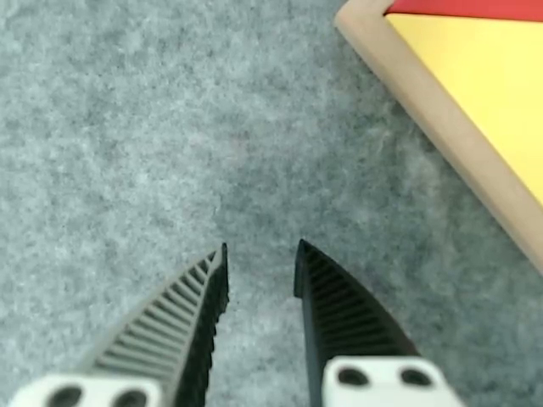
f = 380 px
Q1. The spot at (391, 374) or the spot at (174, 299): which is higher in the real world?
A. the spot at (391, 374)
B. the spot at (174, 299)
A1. A

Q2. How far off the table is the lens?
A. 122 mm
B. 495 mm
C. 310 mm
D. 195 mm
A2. A

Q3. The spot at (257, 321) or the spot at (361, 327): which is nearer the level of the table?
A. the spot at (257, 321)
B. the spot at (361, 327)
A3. A

